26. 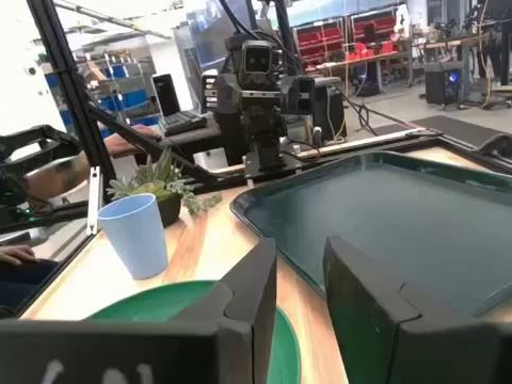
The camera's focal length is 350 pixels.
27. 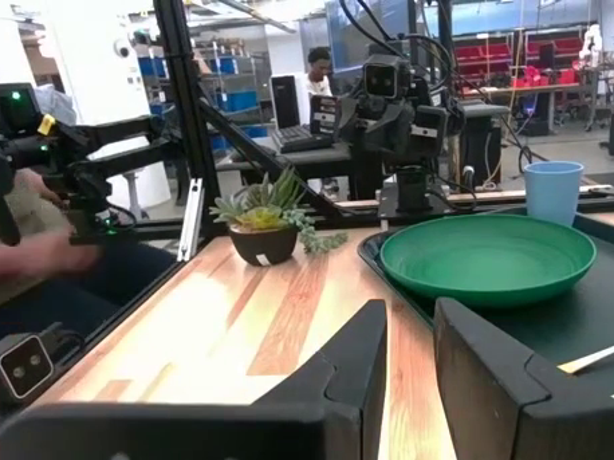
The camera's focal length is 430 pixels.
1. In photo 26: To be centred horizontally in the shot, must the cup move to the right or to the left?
right
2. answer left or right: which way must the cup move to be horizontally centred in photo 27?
left
